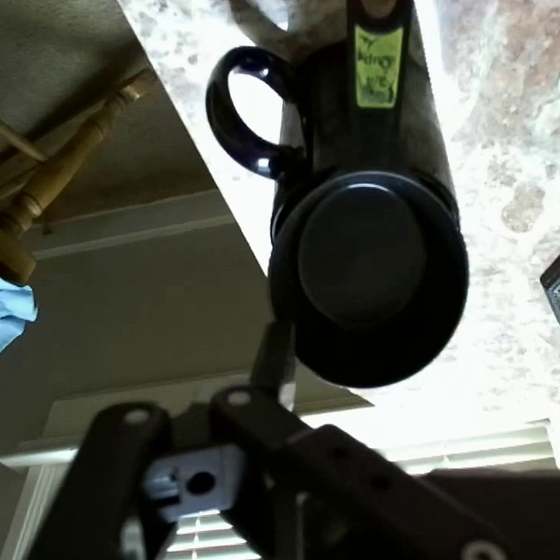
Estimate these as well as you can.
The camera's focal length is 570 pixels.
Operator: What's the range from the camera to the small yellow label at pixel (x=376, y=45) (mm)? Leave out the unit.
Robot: 196
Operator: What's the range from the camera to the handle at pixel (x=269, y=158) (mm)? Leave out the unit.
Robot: 229
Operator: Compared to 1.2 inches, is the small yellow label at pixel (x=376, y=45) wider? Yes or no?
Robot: no
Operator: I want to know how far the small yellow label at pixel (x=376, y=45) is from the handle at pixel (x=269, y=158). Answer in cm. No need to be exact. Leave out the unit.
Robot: 6
